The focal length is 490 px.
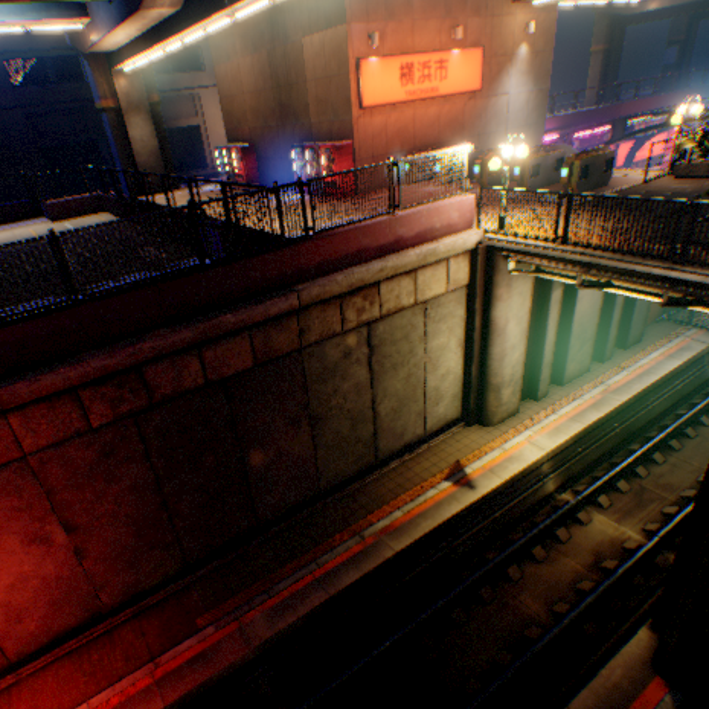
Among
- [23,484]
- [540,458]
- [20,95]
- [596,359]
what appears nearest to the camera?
[23,484]

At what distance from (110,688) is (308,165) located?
1989 cm

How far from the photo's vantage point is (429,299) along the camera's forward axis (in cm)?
1369

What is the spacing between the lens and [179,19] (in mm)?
17541

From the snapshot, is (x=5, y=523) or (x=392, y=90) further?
(x=392, y=90)

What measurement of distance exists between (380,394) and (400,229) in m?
4.39

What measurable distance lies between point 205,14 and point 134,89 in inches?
504

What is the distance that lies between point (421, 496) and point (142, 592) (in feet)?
25.0

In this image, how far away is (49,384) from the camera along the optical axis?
8095 mm

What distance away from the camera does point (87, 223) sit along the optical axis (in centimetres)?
2216

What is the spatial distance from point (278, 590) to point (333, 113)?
1809 cm

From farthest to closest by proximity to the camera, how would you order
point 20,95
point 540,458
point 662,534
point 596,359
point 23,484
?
point 20,95
point 596,359
point 540,458
point 662,534
point 23,484

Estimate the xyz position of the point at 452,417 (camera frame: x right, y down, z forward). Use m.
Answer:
(3.13, 2.10, 16.20)

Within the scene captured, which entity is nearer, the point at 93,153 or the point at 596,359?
the point at 596,359

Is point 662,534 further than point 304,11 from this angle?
No

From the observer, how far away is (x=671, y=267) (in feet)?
34.6

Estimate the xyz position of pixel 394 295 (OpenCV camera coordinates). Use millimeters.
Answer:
(964, -1472, 12792)

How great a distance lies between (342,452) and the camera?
532 inches

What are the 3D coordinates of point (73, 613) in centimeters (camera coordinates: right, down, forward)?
(-621, 575, 988)

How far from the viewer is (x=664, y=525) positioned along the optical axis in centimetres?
1387

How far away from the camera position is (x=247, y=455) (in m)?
11.5

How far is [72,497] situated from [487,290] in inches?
461

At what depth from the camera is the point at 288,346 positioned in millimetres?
11246
